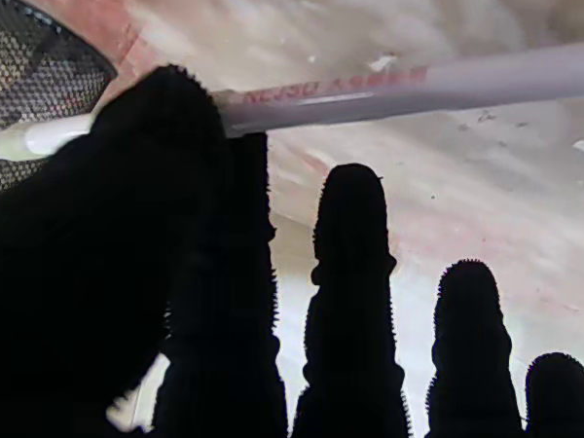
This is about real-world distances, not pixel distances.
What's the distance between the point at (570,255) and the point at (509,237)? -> 0.032 m
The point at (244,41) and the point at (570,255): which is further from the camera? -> the point at (570,255)
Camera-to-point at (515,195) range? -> 0.215 m
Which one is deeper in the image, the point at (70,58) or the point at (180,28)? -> the point at (70,58)
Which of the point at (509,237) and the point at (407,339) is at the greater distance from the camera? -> the point at (407,339)
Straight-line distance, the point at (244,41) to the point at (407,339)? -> 0.387 m
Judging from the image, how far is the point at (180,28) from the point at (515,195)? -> 0.152 m
